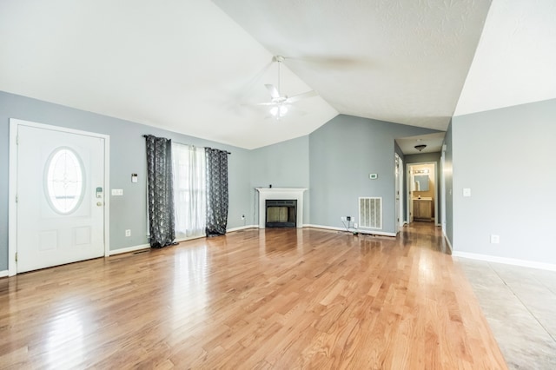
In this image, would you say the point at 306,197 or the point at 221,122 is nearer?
the point at 221,122

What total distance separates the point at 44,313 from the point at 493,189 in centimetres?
572

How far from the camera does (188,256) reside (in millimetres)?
3684

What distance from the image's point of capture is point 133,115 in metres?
3.82

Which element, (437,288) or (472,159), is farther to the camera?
(472,159)

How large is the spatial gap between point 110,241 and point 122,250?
0.26 m

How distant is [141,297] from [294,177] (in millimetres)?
4930

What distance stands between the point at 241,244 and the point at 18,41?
13.2 ft

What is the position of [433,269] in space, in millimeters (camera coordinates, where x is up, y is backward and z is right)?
(-1178, -3010, 2157)

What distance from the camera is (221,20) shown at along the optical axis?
2.46 metres

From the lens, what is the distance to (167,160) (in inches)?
177

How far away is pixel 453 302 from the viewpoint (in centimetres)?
213

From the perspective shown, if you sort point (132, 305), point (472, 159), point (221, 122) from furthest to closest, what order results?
point (221, 122) > point (472, 159) > point (132, 305)

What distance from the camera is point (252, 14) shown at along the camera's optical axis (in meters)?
2.31

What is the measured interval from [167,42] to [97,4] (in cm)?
66

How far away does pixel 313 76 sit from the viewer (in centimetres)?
352

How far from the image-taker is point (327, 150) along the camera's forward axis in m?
6.09

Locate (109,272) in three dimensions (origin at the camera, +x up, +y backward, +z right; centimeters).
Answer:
(-121, -299, -232)

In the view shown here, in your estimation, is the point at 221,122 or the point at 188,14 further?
the point at 221,122

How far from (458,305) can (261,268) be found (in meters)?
2.21

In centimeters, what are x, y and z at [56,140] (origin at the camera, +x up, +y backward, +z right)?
(67, -323, -330)

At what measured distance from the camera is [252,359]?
1.42 meters

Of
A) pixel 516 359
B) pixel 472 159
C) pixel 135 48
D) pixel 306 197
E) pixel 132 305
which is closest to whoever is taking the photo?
pixel 516 359
